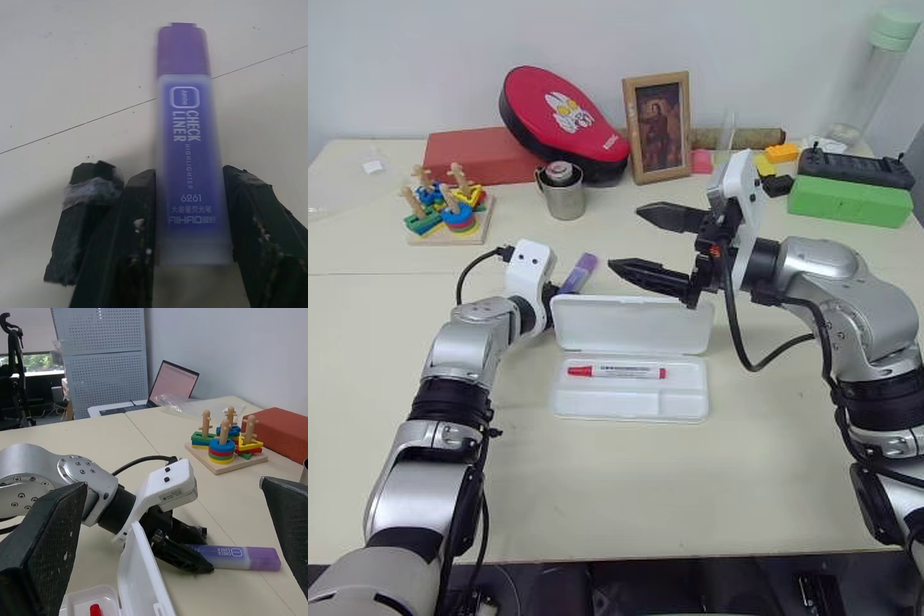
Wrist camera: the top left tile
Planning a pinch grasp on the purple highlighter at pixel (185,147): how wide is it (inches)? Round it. It measures about 1 in.
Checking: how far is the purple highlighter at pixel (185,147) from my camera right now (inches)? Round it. Its depth is about 4 in.
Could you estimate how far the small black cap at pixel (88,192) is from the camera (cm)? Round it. Roughly 8 cm from the viewpoint.
